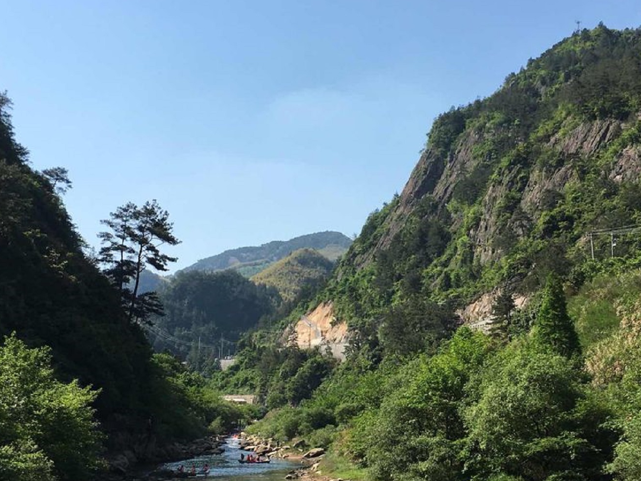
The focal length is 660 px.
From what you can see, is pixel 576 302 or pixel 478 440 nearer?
pixel 478 440

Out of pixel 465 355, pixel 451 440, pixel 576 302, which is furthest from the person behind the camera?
pixel 576 302

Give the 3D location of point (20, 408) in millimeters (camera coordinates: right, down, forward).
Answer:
(-17688, 10021, 40647)

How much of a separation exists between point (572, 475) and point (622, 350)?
70.8 ft

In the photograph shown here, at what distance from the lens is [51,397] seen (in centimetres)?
4630

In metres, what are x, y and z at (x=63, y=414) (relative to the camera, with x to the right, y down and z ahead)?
(-17.00, 11.65, 45.31)

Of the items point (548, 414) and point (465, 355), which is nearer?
point (548, 414)

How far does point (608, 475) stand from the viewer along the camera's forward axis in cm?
3569

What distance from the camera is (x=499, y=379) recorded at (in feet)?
134

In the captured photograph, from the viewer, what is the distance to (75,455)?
4619 cm

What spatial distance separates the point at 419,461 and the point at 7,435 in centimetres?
2636

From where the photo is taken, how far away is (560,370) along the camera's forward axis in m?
37.5

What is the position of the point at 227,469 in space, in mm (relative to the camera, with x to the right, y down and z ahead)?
(-10329, 25712, 74418)

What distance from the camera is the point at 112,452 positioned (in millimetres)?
71218

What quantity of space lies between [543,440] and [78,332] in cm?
5270

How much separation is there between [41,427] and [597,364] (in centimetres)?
4239

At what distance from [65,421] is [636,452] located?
35871 millimetres

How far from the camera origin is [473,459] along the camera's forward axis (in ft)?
134

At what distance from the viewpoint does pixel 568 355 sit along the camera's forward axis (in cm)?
5675

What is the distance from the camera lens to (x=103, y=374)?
7311cm

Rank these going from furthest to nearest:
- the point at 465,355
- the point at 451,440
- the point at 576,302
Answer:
the point at 576,302 → the point at 465,355 → the point at 451,440

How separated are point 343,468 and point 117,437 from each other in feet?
86.4

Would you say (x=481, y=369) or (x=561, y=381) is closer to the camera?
(x=561, y=381)
